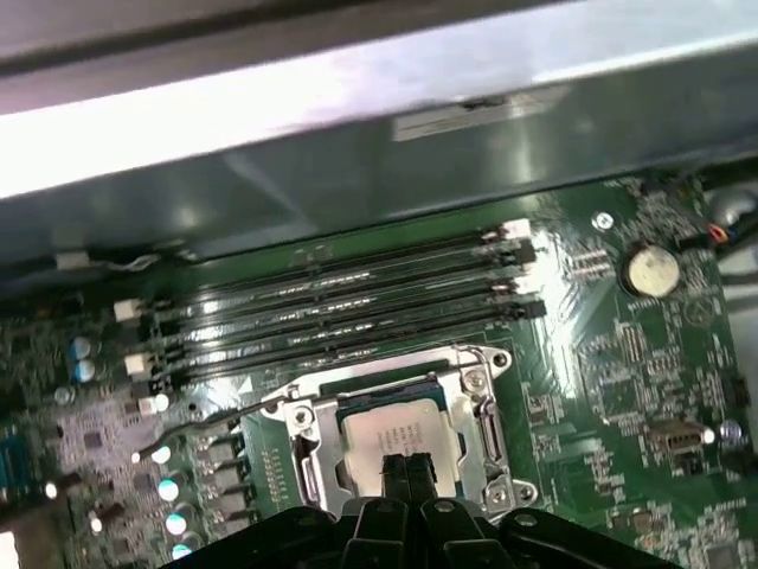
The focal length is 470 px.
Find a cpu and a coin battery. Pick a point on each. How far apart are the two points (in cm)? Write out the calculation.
Cpu: at (391, 430), depth ≈ 18.3 cm
Coin battery: at (650, 270), depth ≈ 18.5 cm
Difference across the image ≈ 12.1 cm
Depth difference = 18.5 - 18.3 = 0.2 cm
Straight-line distance = √(difference across the image² + depth difference²) = √(12.1² + 0.2²) = 12.1 cm
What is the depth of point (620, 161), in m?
0.17
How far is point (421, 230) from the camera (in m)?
0.19
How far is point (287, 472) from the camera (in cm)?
19.2
